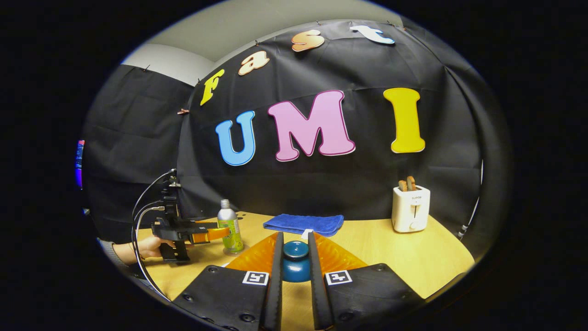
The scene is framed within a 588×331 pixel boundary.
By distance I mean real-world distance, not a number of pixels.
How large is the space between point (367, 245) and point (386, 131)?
1.538 feet

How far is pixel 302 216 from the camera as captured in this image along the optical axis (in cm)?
71.8

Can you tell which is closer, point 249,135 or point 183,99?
point 249,135

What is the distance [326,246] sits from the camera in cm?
10.5

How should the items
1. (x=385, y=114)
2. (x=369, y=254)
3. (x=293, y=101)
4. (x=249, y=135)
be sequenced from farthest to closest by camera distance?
(x=249, y=135) → (x=293, y=101) → (x=385, y=114) → (x=369, y=254)

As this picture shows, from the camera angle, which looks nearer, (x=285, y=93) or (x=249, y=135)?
(x=285, y=93)

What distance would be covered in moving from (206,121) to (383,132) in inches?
46.82

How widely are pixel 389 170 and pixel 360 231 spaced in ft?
0.961

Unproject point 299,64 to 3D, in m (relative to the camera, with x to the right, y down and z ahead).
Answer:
(0.026, -0.655, 0.614)

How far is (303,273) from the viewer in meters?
0.084

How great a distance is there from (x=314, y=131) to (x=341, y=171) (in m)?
0.226

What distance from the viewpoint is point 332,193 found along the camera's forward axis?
0.627 metres

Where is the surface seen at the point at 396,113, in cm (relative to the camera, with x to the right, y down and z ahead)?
(39.7, -24.9, 43.3)

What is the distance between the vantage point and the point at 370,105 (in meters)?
0.486

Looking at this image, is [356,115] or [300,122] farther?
[300,122]

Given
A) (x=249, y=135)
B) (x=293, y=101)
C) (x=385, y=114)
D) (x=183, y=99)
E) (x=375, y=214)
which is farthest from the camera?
(x=183, y=99)

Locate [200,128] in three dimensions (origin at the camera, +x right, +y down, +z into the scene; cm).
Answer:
(-78.9, -38.8, 100.2)

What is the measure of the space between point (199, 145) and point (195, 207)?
58.6 centimetres

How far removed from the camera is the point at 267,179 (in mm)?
770

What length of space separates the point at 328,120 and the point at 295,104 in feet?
0.629

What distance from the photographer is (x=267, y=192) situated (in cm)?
78.6

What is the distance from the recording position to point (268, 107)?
714 millimetres

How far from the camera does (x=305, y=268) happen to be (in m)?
0.088
